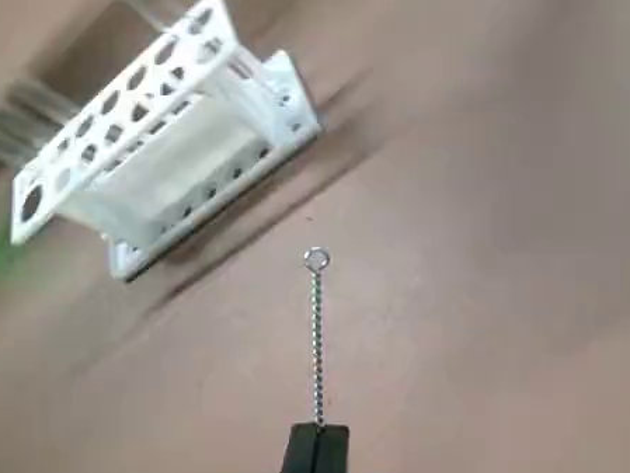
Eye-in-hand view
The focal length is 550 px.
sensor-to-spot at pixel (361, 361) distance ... 31.2 cm
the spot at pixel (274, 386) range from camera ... 34.1 cm
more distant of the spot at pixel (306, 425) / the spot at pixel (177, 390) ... the spot at pixel (177, 390)
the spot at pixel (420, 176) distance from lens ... 34.0 cm
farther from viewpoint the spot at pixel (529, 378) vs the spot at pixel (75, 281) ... the spot at pixel (75, 281)
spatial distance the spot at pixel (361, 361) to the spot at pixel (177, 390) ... 15.0 cm
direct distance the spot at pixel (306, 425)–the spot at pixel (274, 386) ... 20.1 cm
